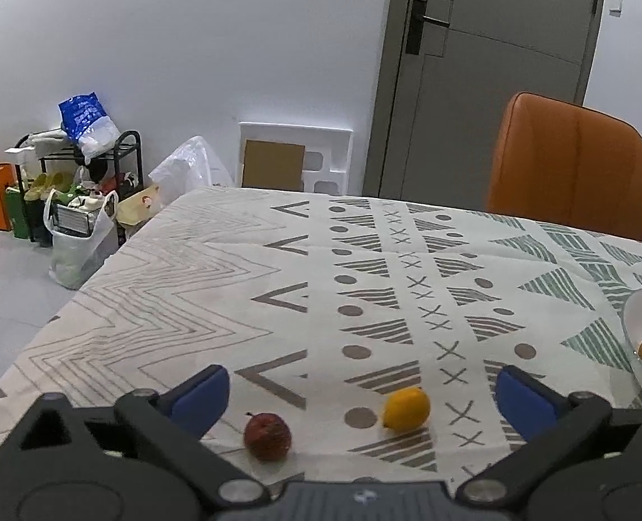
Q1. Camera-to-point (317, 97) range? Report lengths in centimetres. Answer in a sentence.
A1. It's roughly 156 centimetres from the lens.

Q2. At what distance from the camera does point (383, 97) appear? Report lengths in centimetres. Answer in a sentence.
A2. I'd estimate 154 centimetres.

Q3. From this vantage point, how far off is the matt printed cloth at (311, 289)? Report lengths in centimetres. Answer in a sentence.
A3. The matt printed cloth at (311, 289) sits about 33 centimetres away.

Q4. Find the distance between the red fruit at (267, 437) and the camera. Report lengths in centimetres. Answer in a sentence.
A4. It's roughly 19 centimetres from the lens.

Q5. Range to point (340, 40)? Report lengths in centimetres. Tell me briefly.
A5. About 144 centimetres.

